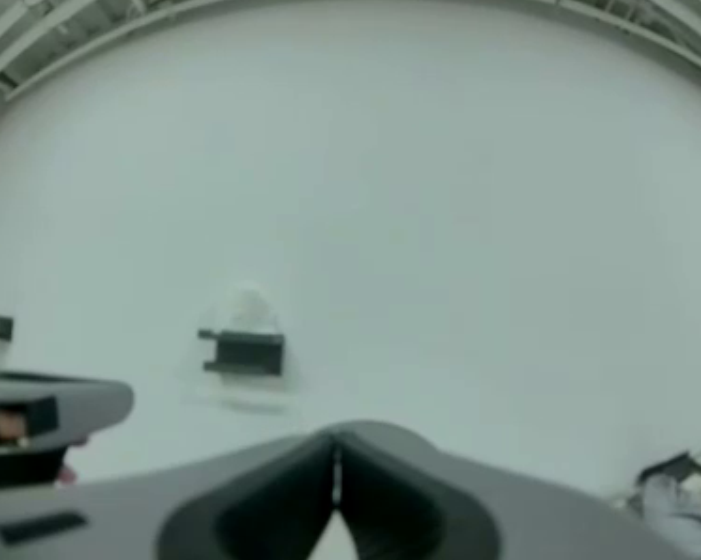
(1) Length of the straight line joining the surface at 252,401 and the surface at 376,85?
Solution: 94.6 centimetres
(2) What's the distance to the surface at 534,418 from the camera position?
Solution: 56.1 centimetres
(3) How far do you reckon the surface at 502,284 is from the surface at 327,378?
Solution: 46.3 centimetres
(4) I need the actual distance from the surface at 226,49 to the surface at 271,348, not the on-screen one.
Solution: 111.6 centimetres
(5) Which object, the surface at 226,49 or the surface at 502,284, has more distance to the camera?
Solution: the surface at 226,49
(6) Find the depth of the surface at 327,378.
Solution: 60.1 centimetres
